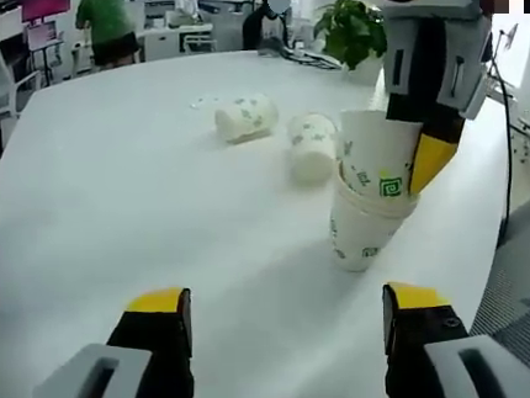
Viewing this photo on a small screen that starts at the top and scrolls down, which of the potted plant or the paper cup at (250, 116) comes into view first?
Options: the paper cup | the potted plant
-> the potted plant
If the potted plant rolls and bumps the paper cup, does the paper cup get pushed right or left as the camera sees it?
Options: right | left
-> left
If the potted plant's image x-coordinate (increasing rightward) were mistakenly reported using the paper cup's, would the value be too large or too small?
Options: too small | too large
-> too small
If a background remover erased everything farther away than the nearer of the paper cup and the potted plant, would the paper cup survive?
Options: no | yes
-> yes
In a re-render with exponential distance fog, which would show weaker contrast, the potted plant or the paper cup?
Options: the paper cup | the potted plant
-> the potted plant
